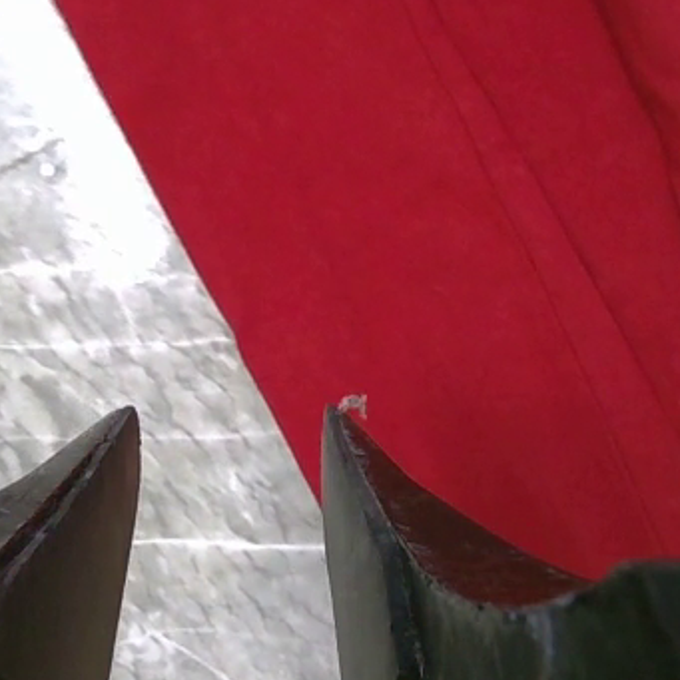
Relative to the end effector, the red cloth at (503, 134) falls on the right.
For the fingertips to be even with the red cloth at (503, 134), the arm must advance 0.127 metres.
